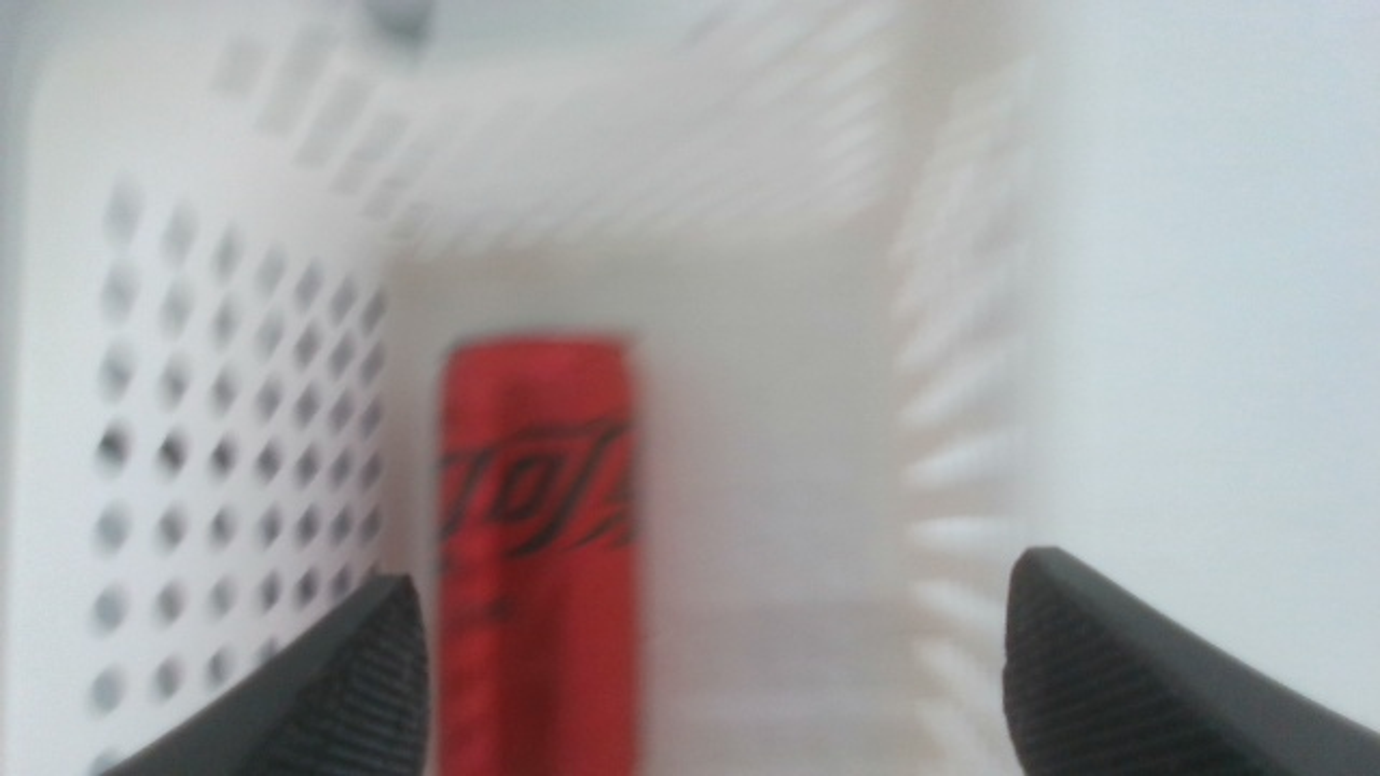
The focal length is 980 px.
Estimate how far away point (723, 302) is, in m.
0.284
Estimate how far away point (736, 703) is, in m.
0.261
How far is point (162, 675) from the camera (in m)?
0.201
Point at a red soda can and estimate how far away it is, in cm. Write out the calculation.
Location: (535, 537)
Edges: (440, 556), (637, 556)
Apparent span = 637 − 440 = 197 px
True span ≈ 4.7 cm
Distance from the camera = focal length × true span ÷ apparent span = 980 × 4.7 ÷ 197 = 23.4 cm
